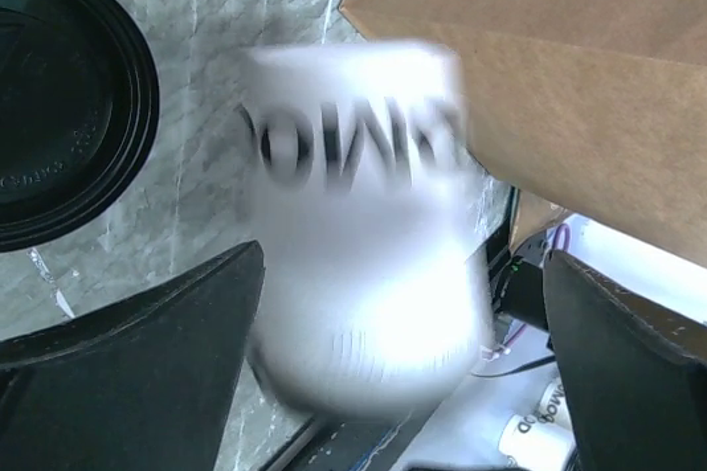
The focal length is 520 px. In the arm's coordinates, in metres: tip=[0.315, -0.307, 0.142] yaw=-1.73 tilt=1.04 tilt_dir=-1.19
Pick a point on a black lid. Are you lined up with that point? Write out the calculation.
Black lid: at (77, 72)
Spot straight below the gripper: (157, 164)
Offset right in the image ≈ -0.024 m
Offset up in the image ≈ 0.043 m
Image right, in the arm's axes = (cos(yaw), sin(yaw)) = (cos(-1.73), sin(-1.73)) = (-0.159, -0.987)
Image up, in the arm's axes = (-sin(yaw), cos(yaw)) = (0.987, -0.159)
Move = offset right * image right + offset up * image up = -0.024 * (-0.159, -0.987) + 0.043 * (0.987, -0.159) = (0.046, 0.017) m
Goal = tip + move = (0.315, -0.307) + (0.046, 0.017) = (0.361, -0.290) m
Length of the move = sqrt(0.046^2 + 0.017^2) = 0.049 m
Lined up (within 0.02 m)? 0.049 >= 0.02, so no
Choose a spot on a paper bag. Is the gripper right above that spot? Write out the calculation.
Paper bag: at (645, 25)
Spot straight below the gripper: (157, 164)
Offset right in the image ≈ 0.108 m
Offset up in the image ≈ 0.058 m
Image right, in the arm's axes = (cos(yaw), sin(yaw)) = (cos(-1.73), sin(-1.73)) = (-0.159, -0.987)
Image up, in the arm's axes = (-sin(yaw), cos(yaw)) = (0.987, -0.159)
Move = offset right * image right + offset up * image up = 0.108 * (-0.159, -0.987) + 0.058 * (0.987, -0.159) = (0.040, -0.116) m
Goal = tip + move = (0.315, -0.307) + (0.040, -0.116) = (0.355, -0.423) m
Length of the move = sqrt(0.040^2 + (-0.116)^2) = 0.123 m
Lined up (within 0.02 m)? 0.123 >= 0.02, so no
